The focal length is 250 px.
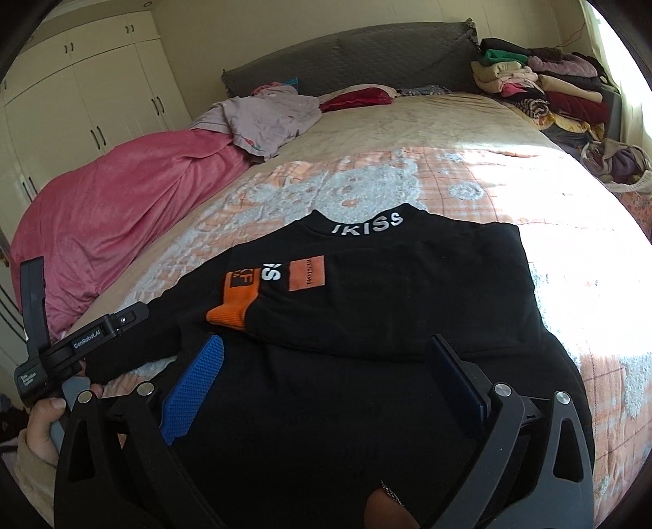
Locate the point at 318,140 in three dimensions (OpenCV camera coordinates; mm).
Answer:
(-17, -435, 790)

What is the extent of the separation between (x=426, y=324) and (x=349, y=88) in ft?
5.337

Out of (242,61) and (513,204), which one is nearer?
(513,204)

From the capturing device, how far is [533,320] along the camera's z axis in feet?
0.506

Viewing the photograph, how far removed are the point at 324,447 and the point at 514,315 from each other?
185 mm

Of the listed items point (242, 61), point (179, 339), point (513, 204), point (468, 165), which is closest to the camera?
point (179, 339)

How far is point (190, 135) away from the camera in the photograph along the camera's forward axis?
66.7 centimetres

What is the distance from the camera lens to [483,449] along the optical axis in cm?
3.9

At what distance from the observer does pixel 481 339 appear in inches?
6.62

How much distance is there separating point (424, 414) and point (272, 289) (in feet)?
0.656

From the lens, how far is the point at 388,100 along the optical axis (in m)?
1.119

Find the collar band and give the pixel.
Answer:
[368, 223]

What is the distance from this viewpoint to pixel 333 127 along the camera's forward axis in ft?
3.039

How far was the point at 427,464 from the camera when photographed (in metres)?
0.112

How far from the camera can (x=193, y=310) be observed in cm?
26.9

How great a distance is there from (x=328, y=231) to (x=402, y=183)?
0.182 metres

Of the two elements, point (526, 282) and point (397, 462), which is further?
point (526, 282)

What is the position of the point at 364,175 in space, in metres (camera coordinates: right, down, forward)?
(0.080, -0.177, 0.462)
